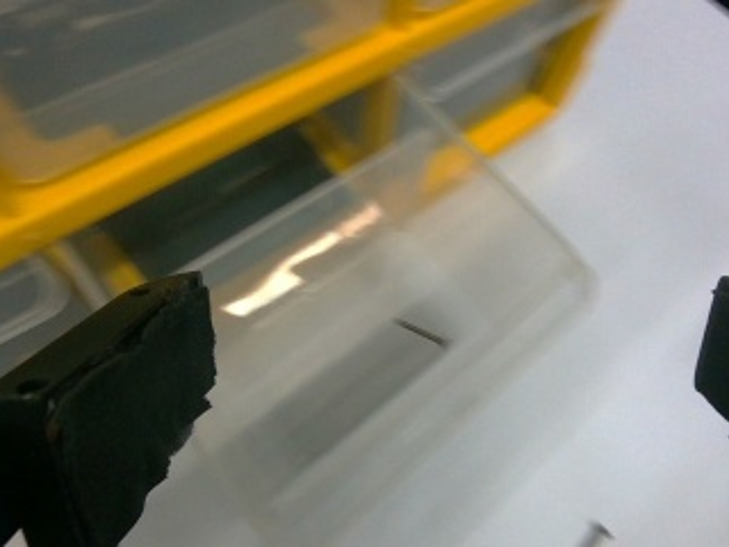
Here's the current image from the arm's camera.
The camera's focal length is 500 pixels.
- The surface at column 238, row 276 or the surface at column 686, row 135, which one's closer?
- The surface at column 238, row 276
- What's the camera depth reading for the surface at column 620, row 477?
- 22.0 cm
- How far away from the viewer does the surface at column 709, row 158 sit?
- 30.0 cm
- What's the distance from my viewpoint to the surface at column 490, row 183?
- 16.2 cm
